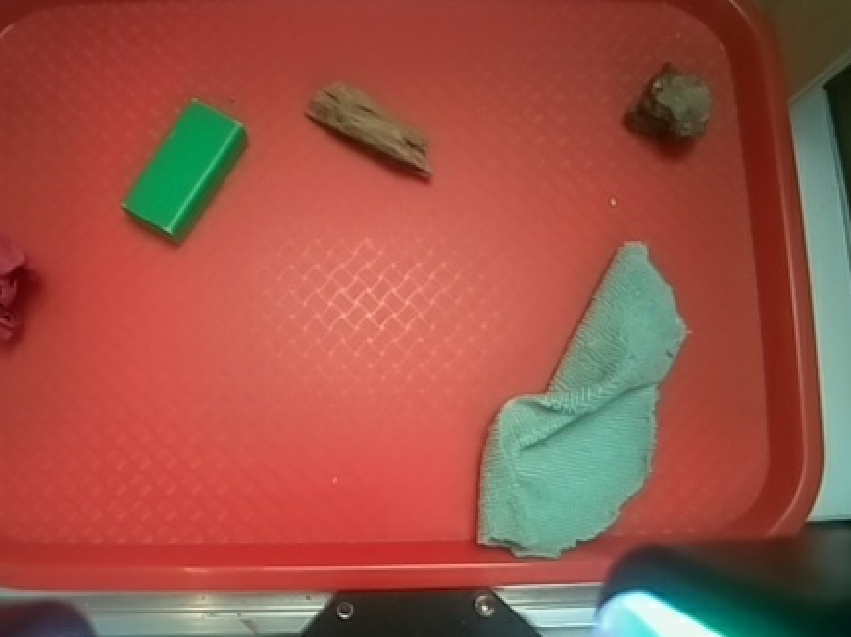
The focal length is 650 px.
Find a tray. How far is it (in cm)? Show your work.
Location: (244, 408)
Edges: (34, 266), (804, 266)
Span in pixels = 804 − 34 = 770 px
Actual span ≈ 35.5 cm
Depth = focal length × actual span / span in pixels = 650 × 35.5 / 770 = 30.0 cm
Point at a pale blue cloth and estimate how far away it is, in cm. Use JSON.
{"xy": [569, 447], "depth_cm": 28.1}
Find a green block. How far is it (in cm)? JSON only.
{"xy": [204, 144], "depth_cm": 28.9}
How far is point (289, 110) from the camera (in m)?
0.301
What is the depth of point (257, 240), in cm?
29.7
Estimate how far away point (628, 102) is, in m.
0.304
